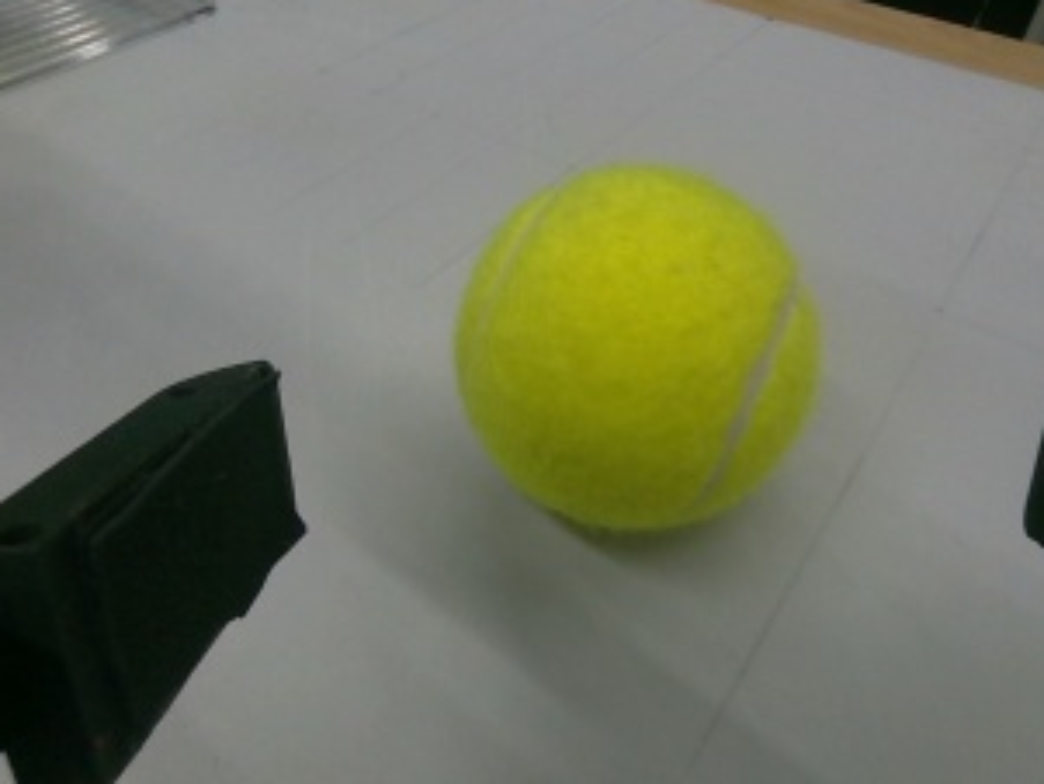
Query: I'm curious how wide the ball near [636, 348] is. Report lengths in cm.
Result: I'd put it at 5.9 centimetres.
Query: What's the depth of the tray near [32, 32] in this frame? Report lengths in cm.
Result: It's roughly 30.1 centimetres from the lens.
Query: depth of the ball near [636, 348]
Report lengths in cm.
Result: Around 10.9 centimetres.
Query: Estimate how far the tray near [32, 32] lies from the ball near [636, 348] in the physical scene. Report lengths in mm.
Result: Around 329 millimetres, point to point.
